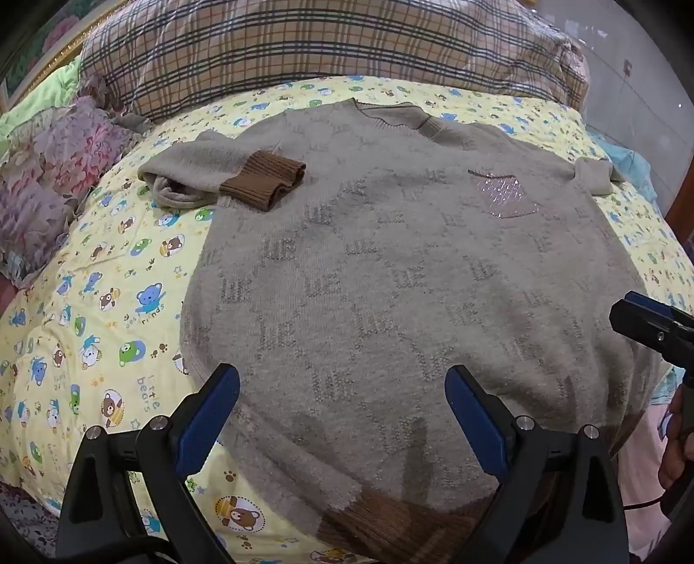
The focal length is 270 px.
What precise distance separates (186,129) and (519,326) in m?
0.57

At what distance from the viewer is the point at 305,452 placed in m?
0.14

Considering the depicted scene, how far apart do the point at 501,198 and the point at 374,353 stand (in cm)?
24.9

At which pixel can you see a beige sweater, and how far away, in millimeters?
(390, 269), 207 millimeters

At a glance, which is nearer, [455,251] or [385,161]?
[455,251]

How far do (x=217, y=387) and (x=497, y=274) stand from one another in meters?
0.21

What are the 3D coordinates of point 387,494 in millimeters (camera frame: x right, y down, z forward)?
(27, 117, 122)

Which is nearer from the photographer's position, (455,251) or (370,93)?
(455,251)

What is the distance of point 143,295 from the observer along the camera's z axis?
203 millimetres

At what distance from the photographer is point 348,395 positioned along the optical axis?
0.507 feet

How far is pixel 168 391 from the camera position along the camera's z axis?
0.501 ft

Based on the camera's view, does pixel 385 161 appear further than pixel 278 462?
Yes

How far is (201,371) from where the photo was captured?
0.15 meters

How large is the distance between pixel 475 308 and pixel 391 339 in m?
0.07

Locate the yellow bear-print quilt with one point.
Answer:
[108, 277]

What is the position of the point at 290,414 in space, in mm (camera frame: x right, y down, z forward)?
(-31, 73, 148)

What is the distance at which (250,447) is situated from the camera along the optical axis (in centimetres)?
13.5

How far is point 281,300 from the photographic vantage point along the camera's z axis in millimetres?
193

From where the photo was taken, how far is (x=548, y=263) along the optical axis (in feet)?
0.67
